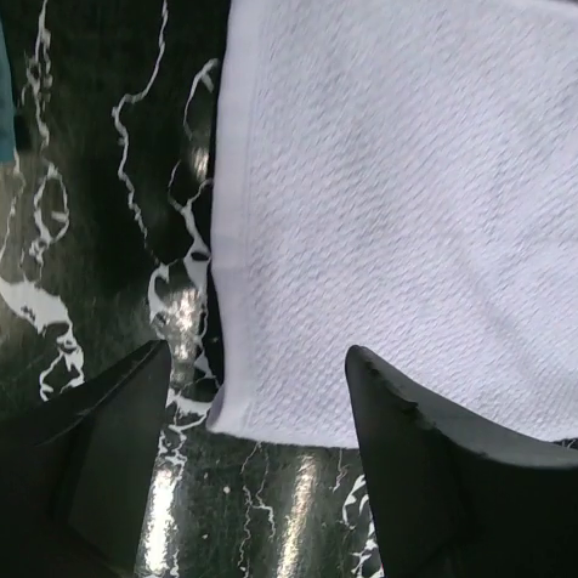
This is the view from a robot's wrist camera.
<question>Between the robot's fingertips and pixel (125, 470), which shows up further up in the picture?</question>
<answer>The robot's fingertips.</answer>
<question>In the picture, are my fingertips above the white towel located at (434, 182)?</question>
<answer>No.</answer>
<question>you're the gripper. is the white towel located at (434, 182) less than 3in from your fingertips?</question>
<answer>No.</answer>
